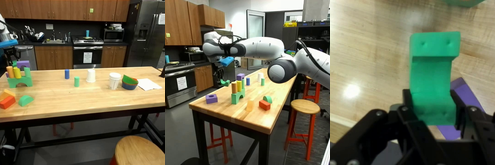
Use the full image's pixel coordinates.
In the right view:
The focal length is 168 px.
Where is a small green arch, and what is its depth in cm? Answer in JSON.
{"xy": [432, 78], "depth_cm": 15.2}
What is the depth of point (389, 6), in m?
0.27
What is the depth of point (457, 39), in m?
0.13
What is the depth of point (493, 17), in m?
0.25
